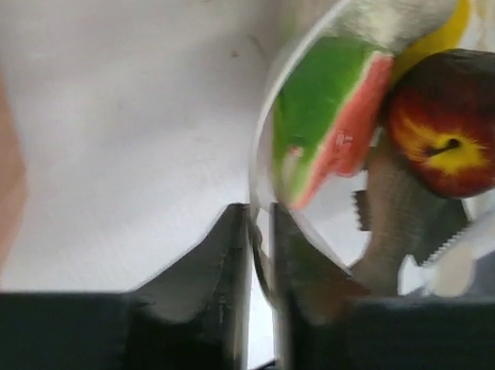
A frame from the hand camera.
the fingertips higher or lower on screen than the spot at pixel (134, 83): Lower.
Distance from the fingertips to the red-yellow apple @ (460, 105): 4.1 inches.
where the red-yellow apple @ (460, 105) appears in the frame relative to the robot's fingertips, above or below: Above.
